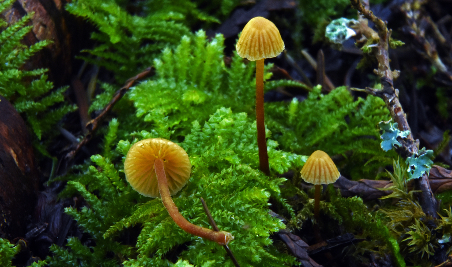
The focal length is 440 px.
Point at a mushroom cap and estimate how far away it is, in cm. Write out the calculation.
Position in the image: (147, 171)
Edge pixels: (124, 167), (190, 165)
Size in the image = sqrt((190 - 124)^2 + (167 - 165)^2) = 66 px
True size: about 1.6 cm
Distance from the camera = focal length * true size / size in the image = 440 * 1.6 / 66 = 10.7 cm
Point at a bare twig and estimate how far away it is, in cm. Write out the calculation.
Position in the image: (107, 110)
Edge pixels: (66, 158), (150, 67)
Size in the image = sqrt((150 - 66)^2 + (158 - 67)^2) = 124 px
True size: about 3.8 cm
Distance from the camera = focal length * true size / size in the image = 440 * 3.8 / 124 = 13.5 cm
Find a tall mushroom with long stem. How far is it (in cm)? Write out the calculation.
Position in the image: (258, 50)
Edge pixels: (258, 16), (265, 173)
Size in the image = sqrt((265 - 258)^2 + (173 - 16)^2) = 157 px
True size: about 3.7 cm
Distance from the camera = focal length * true size / size in the image = 440 * 3.7 / 157 = 10.4 cm
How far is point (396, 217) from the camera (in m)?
0.11
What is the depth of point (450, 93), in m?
0.17
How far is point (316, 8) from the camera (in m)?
0.17
